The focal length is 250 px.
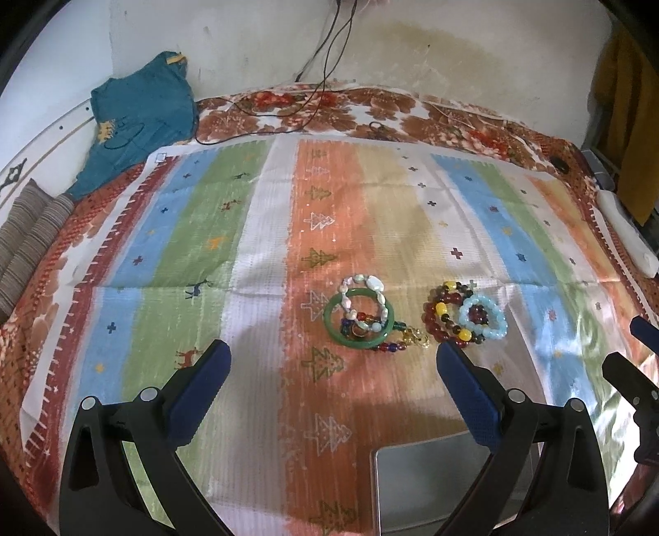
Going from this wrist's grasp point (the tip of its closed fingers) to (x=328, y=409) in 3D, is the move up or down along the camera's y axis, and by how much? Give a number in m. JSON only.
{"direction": "down", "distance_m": 0.089}

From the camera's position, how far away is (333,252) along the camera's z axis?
32.6cm

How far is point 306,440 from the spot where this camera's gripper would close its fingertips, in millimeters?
125

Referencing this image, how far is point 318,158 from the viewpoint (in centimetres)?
47.1

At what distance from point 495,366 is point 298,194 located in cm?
37.1

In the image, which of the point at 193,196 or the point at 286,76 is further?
the point at 286,76

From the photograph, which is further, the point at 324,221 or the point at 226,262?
the point at 324,221

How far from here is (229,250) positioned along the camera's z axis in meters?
0.313

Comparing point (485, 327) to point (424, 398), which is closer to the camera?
point (424, 398)

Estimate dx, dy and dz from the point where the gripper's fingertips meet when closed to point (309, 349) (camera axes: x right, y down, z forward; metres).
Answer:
(-0.024, 0.042, 0.114)

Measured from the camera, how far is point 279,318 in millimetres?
262

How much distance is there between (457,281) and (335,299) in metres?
0.159

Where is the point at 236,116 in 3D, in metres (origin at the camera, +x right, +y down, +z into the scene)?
(-0.290, -0.463, 0.609)

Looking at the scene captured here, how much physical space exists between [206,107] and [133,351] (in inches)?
31.03

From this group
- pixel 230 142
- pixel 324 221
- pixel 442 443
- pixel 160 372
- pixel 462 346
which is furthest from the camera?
pixel 230 142

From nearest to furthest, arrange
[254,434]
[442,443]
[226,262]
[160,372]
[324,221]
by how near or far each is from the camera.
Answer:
[442,443], [254,434], [160,372], [226,262], [324,221]

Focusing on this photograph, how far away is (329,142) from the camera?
1.726 feet

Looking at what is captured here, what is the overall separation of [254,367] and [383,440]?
0.140m

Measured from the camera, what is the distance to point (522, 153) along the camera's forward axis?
620 mm

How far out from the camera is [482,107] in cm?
70.0

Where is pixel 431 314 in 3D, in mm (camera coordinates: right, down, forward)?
(112, 49, 274)

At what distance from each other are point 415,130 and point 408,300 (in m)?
0.572

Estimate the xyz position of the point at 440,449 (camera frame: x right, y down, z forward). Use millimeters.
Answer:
(73, 122, 131)

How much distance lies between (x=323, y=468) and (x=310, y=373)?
93mm

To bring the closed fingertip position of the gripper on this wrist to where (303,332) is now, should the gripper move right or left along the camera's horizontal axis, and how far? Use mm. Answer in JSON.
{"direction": "left", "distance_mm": 31}

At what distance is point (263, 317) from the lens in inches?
10.25

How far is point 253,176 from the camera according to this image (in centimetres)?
42.0
